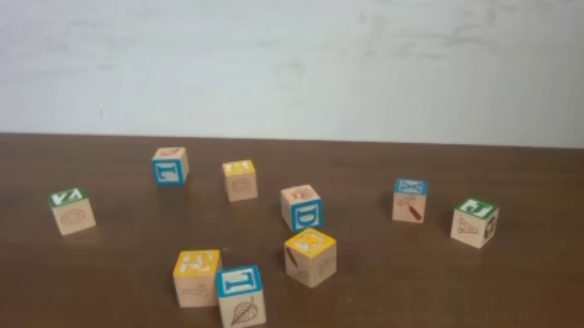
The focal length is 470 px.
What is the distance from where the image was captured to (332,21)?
0.56m

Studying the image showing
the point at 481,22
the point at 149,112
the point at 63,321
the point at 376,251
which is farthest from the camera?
the point at 149,112

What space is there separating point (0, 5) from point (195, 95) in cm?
25.0

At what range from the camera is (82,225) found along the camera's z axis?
464 millimetres

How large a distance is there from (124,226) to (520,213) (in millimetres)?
388

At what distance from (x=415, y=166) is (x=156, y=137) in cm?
35.1

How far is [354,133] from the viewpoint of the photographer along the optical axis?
2.051 feet

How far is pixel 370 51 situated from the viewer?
0.57 m

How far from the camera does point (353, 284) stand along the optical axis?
369 mm

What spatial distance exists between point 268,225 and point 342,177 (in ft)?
0.40

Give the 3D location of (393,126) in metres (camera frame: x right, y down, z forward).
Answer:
(0.134, -0.049, 0.611)

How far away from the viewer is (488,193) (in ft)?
1.61

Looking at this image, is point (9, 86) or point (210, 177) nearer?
point (210, 177)

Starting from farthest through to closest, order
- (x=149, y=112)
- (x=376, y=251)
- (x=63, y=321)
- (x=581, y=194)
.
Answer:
(x=149, y=112), (x=581, y=194), (x=376, y=251), (x=63, y=321)

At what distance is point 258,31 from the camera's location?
585 millimetres

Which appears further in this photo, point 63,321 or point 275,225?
point 275,225

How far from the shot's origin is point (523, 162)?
55.4 cm

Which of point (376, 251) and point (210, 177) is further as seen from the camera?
point (210, 177)

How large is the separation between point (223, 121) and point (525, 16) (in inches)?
15.46

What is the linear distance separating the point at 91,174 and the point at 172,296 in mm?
260

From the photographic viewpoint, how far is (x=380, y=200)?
0.49 metres

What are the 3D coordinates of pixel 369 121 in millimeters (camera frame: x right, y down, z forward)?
(102, -55, 615)

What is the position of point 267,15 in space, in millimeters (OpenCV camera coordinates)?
(-27, -174, 576)
